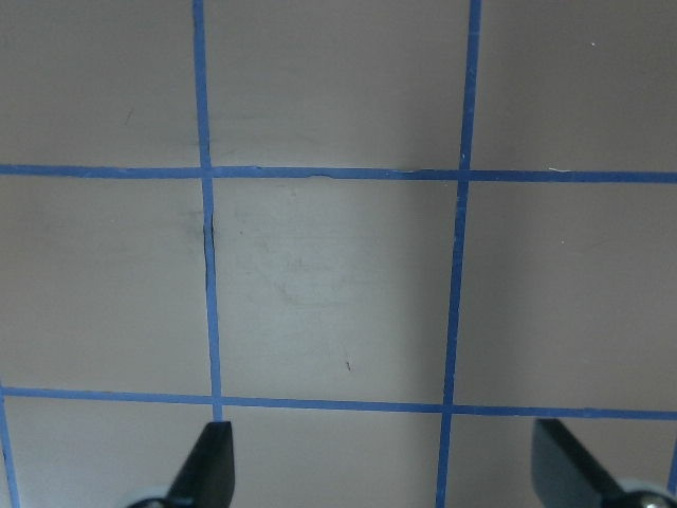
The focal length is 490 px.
The distance from the camera to point x=129, y=420 is 52.3 cm.
Point x=17, y=60 is at a depth of 44.5 cm.
The direct distance between point x=34, y=273 and point x=655, y=249 works out to 60.3 cm.
In the depth comparison of point x=529, y=57 and point x=34, y=273, the closer one is point x=529, y=57.
